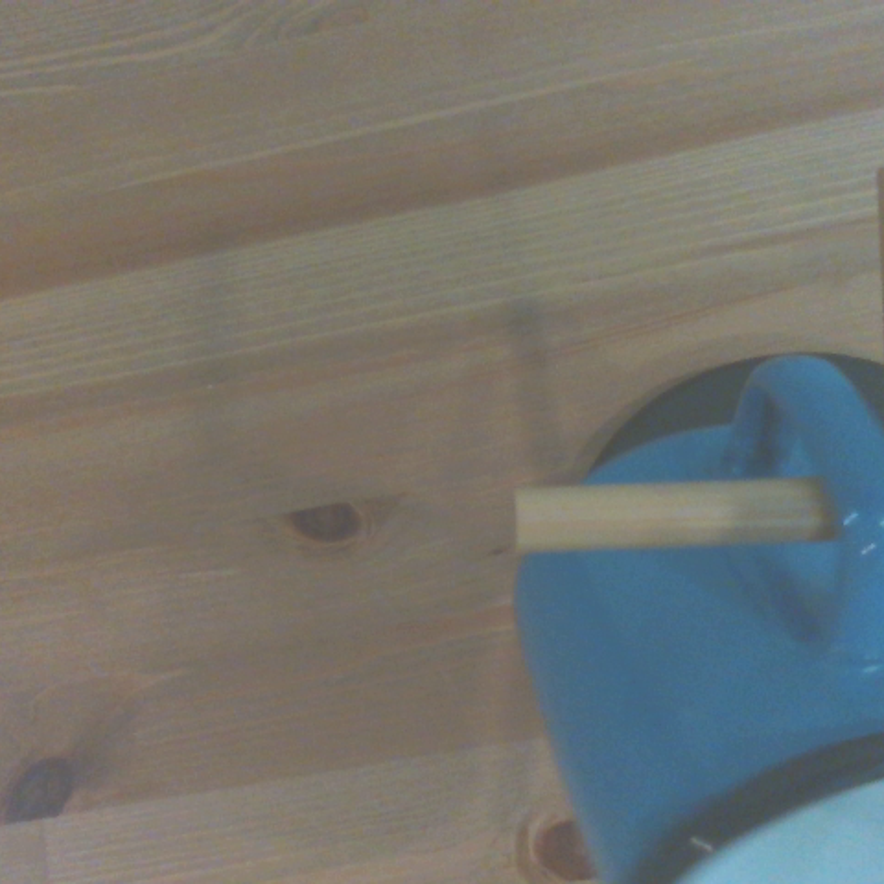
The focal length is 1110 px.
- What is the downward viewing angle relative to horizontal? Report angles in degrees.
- 77 degrees
